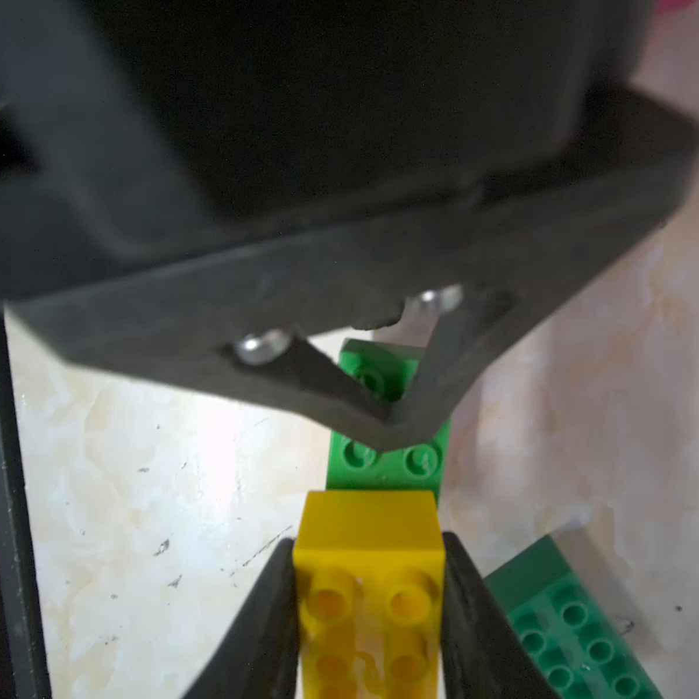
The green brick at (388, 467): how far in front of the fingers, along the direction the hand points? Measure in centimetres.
1.2 cm
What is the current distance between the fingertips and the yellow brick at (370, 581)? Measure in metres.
0.013 m
